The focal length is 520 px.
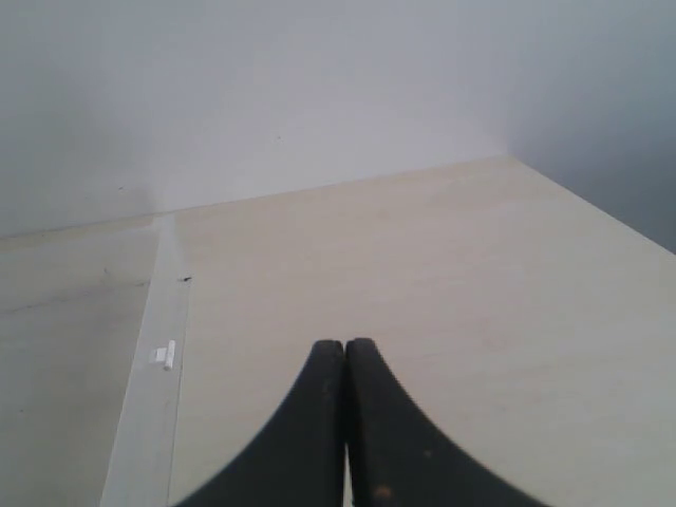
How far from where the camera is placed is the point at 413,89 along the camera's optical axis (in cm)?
66.2

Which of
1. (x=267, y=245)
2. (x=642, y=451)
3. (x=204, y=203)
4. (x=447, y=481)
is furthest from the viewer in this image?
(x=204, y=203)

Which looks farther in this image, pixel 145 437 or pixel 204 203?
pixel 204 203

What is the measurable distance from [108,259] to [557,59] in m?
0.603

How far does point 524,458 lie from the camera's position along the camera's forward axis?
0.321 meters

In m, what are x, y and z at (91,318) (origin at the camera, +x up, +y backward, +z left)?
(-0.079, -0.488, 0.228)

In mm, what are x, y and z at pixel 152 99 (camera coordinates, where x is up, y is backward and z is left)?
(154, -603, 211)

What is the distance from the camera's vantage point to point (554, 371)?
1.248 feet

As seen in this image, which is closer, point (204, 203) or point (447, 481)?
point (447, 481)

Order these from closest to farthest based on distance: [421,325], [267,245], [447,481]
[447,481] < [421,325] < [267,245]

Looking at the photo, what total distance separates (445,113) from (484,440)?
1.520 ft

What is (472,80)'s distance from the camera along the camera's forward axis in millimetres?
672

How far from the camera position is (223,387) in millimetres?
396

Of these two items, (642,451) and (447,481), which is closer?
(447,481)

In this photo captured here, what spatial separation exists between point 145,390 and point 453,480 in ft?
1.214

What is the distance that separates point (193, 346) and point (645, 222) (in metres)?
0.791

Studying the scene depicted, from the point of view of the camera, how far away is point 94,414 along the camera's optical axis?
383mm

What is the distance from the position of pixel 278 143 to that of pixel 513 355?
0.398 metres

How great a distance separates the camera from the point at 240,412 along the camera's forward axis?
373 millimetres

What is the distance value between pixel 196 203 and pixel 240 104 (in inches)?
5.86

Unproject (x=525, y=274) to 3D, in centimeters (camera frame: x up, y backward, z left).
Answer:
(-3.8, -49.1, -17.8)

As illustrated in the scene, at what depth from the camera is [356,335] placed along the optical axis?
0.434m

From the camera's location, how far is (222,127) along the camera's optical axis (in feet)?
2.092
